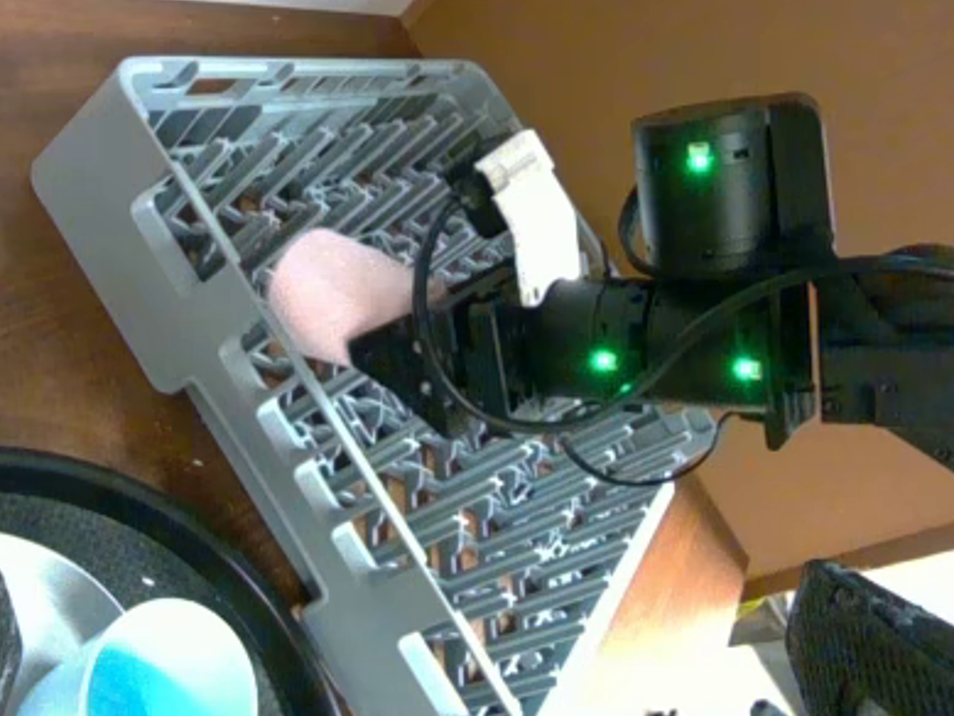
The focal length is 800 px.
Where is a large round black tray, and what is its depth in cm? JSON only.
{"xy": [40, 496], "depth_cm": 39.5}
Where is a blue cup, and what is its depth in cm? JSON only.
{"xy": [143, 702], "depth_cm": 35.4}
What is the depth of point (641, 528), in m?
0.71
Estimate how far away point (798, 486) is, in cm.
88.7
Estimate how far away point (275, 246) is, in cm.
56.8
